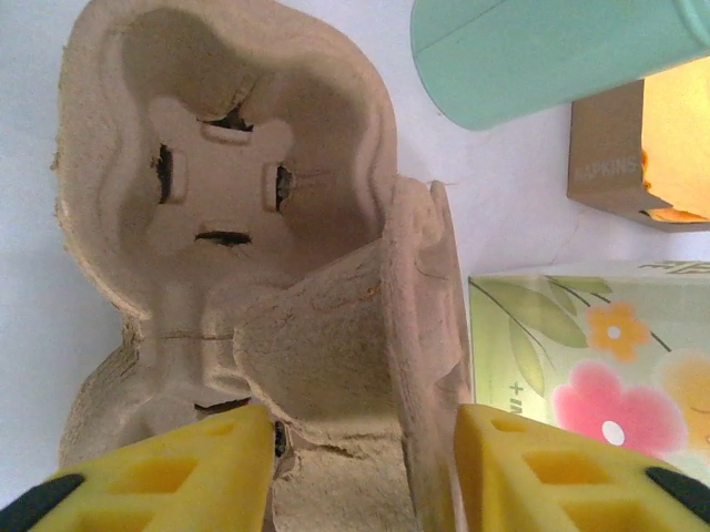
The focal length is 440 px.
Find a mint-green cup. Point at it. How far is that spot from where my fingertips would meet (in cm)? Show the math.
Where the fingertips would meet: pixel (362, 427), depth: about 9.4 cm
Mint-green cup: pixel (496, 61), depth: about 23.4 cm
Ahead = object depth - fingertip depth = 23.4 - 9.4 = 14.0 cm
Right of the fingertips: about 7.4 cm
Down from the fingertips: about -14.5 cm
Total distance = sqrt(ahead^2 + right^2 + down^2) = sqrt(14.0^2 + 7.4^2 + (-14.5)^2) = 21.5 cm
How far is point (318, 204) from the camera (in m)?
0.170
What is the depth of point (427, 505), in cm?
8.2
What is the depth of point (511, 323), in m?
0.279
